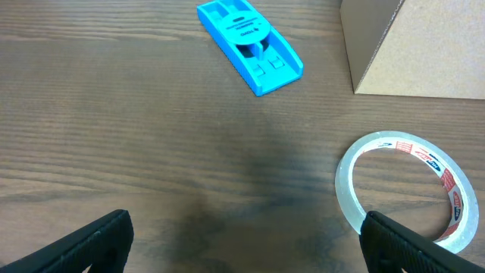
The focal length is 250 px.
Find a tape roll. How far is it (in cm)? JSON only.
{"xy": [455, 239], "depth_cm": 15.5}
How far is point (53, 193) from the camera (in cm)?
19.2
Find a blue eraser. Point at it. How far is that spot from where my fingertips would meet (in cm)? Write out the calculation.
Where the fingertips would meet: at (241, 224), depth ≈ 9.5 cm
Blue eraser: at (261, 55), depth ≈ 24.3 cm
Ahead = object depth - fingertip depth = 24.3 - 9.5 = 14.8 cm
Right of the fingertips ≈ 1.8 cm
Down from the fingertips ≈ -11.4 cm
Total distance = √(ahead² + right² + down²) = √(14.8² + 1.8² + (-11.4)²) = 18.8 cm
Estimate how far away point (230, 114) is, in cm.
22.5
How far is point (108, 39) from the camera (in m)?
0.29
